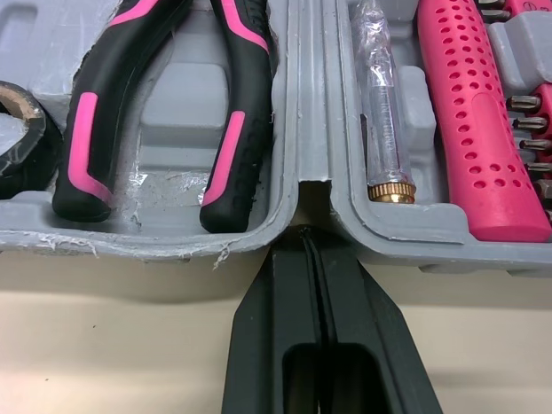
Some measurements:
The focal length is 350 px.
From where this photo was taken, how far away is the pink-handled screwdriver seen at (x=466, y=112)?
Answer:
99 mm
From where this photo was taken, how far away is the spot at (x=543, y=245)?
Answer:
81 mm
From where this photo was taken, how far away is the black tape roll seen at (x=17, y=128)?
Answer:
95 mm
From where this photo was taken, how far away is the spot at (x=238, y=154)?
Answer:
88 mm
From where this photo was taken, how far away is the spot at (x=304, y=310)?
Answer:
62 mm
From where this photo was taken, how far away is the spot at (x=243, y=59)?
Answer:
101 mm
